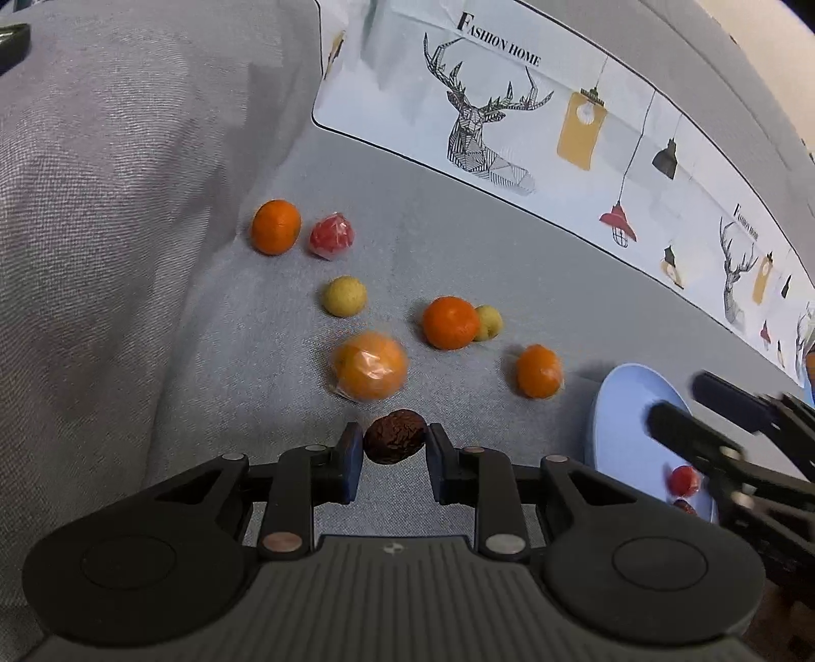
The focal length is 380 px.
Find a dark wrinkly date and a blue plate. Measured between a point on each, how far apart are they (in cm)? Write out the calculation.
Dark wrinkly date: pixel (395, 438), depth ≈ 14.5 cm
Blue plate: pixel (618, 411), depth ≈ 28.6 cm
Gap across the image ≈ 19.4 cm
Depth gap = 28.6 - 14.5 = 14.1 cm
Distance = √(gap across the image² + depth gap²) = √(19.4² + 14.1²) = 24.0 cm
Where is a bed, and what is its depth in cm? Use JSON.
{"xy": [457, 243], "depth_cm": 32.7}
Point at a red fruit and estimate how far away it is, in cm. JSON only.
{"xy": [682, 480], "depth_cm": 25.7}
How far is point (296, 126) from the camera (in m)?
0.29
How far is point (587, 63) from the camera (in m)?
0.38
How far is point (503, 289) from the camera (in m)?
0.32
